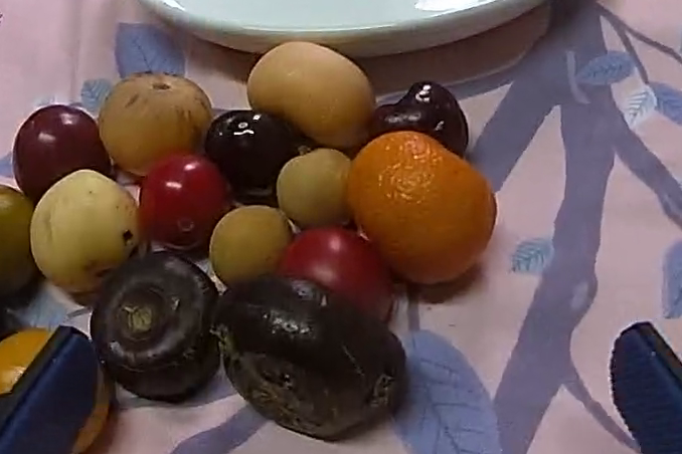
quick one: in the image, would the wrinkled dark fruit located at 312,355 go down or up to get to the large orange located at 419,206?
Up.
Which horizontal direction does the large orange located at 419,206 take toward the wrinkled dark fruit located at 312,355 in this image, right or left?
Left.
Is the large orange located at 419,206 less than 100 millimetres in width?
Yes.
